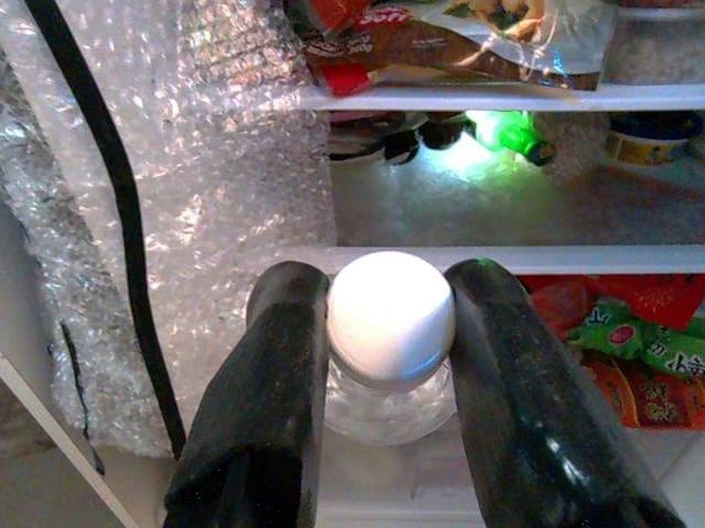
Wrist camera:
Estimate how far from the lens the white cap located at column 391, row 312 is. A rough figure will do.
0.08m
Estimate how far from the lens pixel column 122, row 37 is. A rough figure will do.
0.21m
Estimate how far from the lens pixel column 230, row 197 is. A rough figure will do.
0.28m
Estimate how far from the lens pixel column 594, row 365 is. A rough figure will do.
0.54m
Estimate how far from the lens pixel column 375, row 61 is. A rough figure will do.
0.29m
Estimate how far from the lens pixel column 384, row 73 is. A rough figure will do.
0.30m
